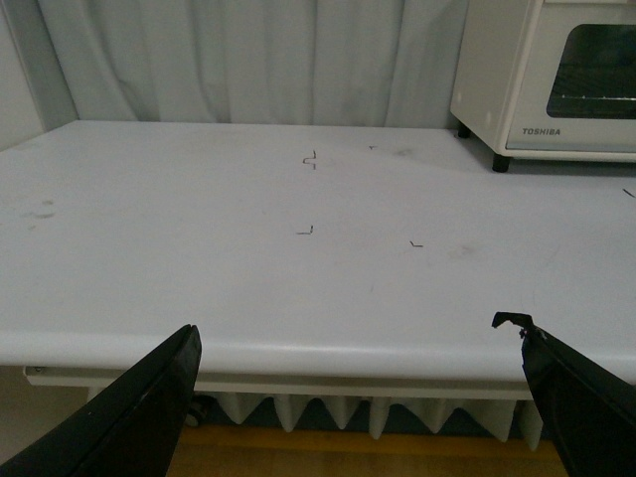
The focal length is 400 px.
**What's the range from the camera to the spot at (530, 242) (centimetres)? Leave out the unit.**
38.0

**how far the spot at (530, 242) from the spot at (39, 114)
Give it in centimetres. Leave out the unit.**
72.9

**So how far away from us is the spot at (87, 305) in this picture (centimetres)? Leave out the unit.**
29.9

**In terms of distance to the camera, which is greater: the spot at (39, 114) or the spot at (163, 336)?**
spot at (39, 114)

**which one is more distant the spot at (440, 222) or the spot at (440, 352)**
spot at (440, 222)

**Is the camera more than 90 cm away from the spot at (270, 218)?**
no

**The spot at (440, 352) to the spot at (270, 218), how far (centimetres)? Leave out the unit.**
22.6

**Judging from the image, how far is the spot at (163, 336) from the spot at (87, 305) (centimetres)? Leave out the unit.**
7.5

